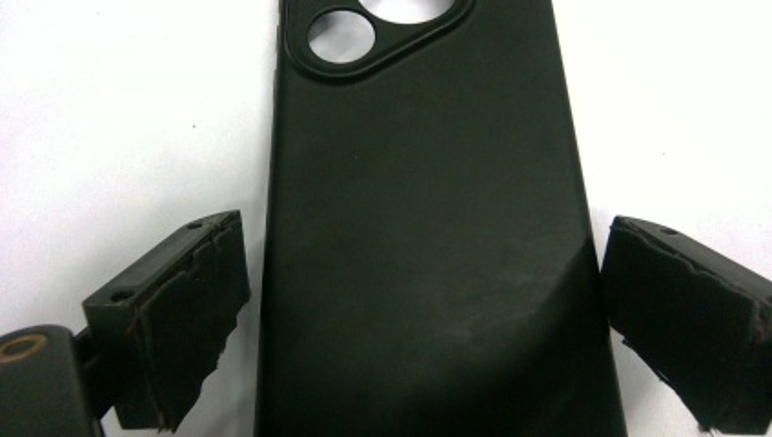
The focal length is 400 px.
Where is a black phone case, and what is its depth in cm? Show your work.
Position in the image: (436, 326)
Edge pixels: (268, 218), (587, 218)
Size in pixels = 587 - 268 = 319 px
True size ≈ 7.0 cm
Distance = focal length * true size / size in pixels = 400 * 7.0 / 319 = 8.8 cm
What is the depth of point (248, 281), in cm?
8.7
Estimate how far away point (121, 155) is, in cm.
10.5
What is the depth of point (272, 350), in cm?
8.0
